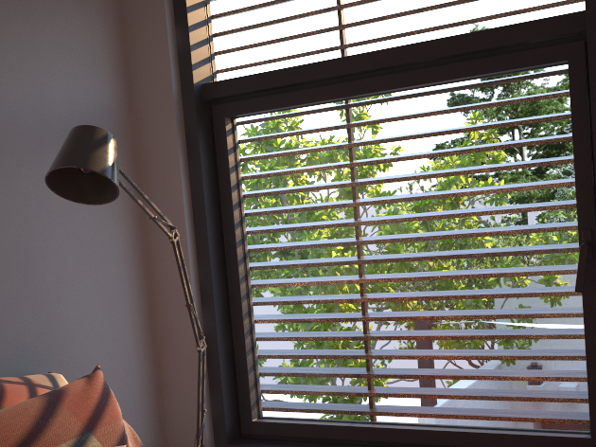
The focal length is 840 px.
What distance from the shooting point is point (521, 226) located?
2737 millimetres

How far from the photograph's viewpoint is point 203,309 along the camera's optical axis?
3217mm

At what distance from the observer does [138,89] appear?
3.26 meters

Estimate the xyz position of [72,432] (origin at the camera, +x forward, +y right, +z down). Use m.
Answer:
(2.00, -0.55, 0.50)

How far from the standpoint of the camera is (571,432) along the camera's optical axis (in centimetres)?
268

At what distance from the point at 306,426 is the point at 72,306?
97 centimetres

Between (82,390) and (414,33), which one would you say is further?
(414,33)

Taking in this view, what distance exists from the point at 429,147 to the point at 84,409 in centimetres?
146

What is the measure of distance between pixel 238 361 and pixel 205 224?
546 mm

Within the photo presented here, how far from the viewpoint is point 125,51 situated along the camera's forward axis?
3.25 m

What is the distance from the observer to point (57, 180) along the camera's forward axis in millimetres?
2277

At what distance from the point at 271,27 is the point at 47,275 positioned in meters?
1.22

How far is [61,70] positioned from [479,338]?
171 cm

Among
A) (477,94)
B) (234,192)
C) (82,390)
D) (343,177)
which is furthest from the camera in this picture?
(234,192)

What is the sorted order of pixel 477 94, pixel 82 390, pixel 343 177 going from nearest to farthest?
pixel 82 390, pixel 477 94, pixel 343 177

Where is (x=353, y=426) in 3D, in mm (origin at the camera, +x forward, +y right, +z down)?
(3009, 202, 739)

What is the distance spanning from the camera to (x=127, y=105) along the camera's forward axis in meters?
3.23

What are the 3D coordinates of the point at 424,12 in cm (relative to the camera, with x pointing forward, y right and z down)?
(287, 42, -70)

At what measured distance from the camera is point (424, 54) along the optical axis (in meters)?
2.81

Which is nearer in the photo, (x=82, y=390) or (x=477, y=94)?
(x=82, y=390)

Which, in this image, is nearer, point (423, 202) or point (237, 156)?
point (423, 202)

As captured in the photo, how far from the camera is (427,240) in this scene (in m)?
2.90

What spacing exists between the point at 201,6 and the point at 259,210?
0.81 metres
